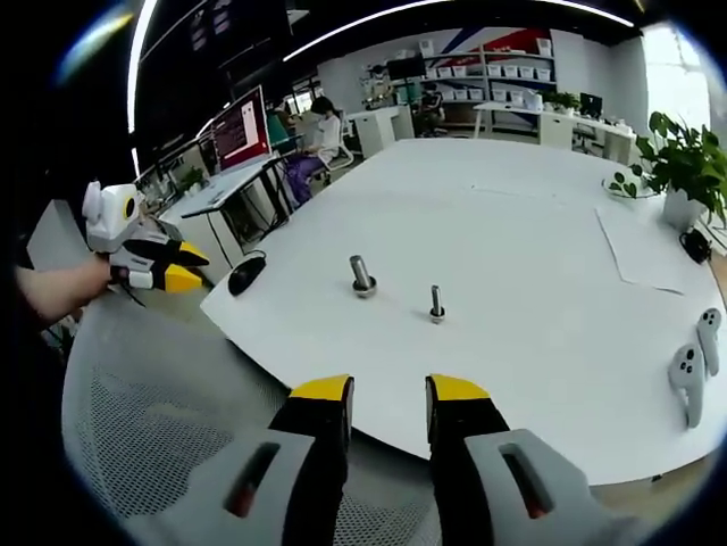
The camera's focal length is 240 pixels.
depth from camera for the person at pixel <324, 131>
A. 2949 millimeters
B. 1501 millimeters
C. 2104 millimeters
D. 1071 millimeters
C. 2104 millimeters
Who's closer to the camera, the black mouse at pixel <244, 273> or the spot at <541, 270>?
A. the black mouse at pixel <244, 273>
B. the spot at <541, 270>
B. the spot at <541, 270>
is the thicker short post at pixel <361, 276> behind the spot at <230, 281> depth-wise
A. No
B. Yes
A. No
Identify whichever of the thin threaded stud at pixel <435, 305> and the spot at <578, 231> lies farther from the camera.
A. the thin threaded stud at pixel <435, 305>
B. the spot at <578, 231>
B. the spot at <578, 231>
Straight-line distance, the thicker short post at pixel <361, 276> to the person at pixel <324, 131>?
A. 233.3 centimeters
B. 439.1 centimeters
A. 233.3 centimeters
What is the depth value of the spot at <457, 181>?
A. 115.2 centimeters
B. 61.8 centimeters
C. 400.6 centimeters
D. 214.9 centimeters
B. 61.8 centimeters
